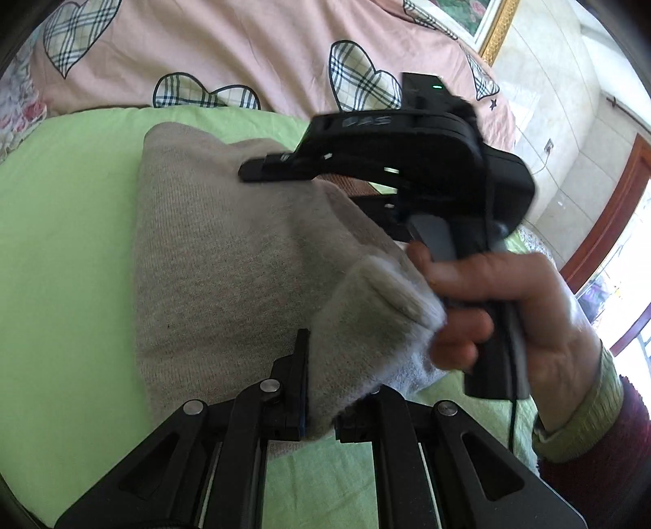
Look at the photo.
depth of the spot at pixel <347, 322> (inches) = 4
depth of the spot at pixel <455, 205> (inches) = 4
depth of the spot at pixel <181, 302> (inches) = 5
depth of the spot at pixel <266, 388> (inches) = 3
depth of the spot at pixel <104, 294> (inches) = 5
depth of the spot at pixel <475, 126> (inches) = 4
